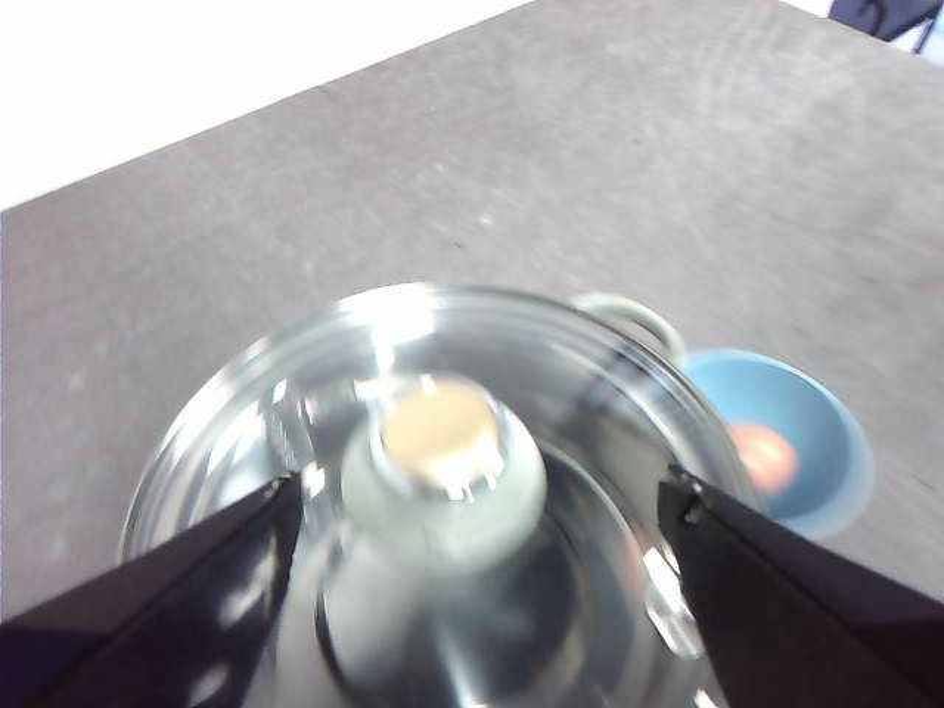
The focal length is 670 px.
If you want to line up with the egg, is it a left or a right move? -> right
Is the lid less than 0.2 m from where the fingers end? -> Yep
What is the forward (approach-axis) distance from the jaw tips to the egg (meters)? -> 0.225
